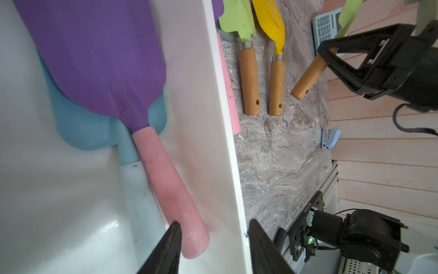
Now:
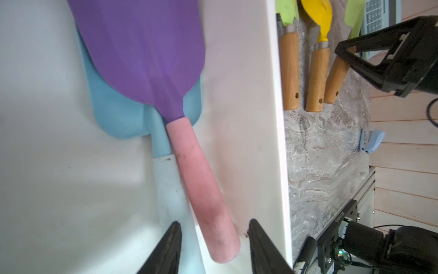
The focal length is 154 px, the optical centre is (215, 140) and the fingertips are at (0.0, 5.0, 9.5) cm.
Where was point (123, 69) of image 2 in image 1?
[88, 87]
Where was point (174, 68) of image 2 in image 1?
[137, 83]
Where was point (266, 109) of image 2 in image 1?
[217, 118]
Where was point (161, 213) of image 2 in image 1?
[131, 216]
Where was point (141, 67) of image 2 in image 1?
[106, 84]
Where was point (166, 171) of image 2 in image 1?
[134, 177]
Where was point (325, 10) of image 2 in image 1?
[278, 28]
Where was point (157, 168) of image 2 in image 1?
[124, 174]
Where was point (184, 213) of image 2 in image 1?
[153, 215]
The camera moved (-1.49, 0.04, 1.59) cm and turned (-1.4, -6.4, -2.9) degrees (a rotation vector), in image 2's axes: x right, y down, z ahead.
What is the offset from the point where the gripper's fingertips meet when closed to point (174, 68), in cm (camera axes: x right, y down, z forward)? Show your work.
Same point in image 1: (137, 83)
Lens distortion: small
With the camera's turn undone = (137, 83) rotated by (1.4, 6.4, 2.9) degrees = (160, 78)
Parallax in x = 160 - 174 = -14 px
Pixels from centre = 160 - 215 = -55 px
Depth = (focal length · move right - pixels from centre · move ahead) / parallax = (154 · (-1.49) - (-55) · 1.59) / (-14) = (-229.46 - (-87.45)) / (-14) = -142.01 / (-14) = 10.1 cm
Right of the camera ≈ -2.7 cm
Down from the camera ≈ -4.4 cm
Offset = (right, down, depth) - fingertips = (-2.7, -4.4, 10.1) - (0.0, 5.0, 9.5) = (-2.7, -9.4, 0.6) cm
If I closed now, would that point be between the fingertips? no
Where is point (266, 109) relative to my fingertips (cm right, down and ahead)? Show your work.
Same point in image 1: (217, 118)
Lens distortion: small
With the camera's turn undone = (217, 118) rotated by (1.4, 6.4, 2.9) degrees = (236, 115)
Parallax in x = 236 - 266 = -30 px
Pixels from centre = 236 - 215 = 21 px
Depth = (focal length · move right - pixels from centre · move ahead) / parallax = (154 · (-1.49) - 21 · 1.59) / (-30) = (-229.46 - 33.39) / (-30) = -262.85 / (-30) = 8.8 cm
Right of the camera ≈ 2.9 cm
Down from the camera ≈ -1.6 cm
Offset = (right, down, depth) - fingertips = (2.9, -1.6, 8.8) - (0.0, 5.0, 9.5) = (2.9, -6.6, -0.7) cm
If I closed now, would that point be between the fingertips? no
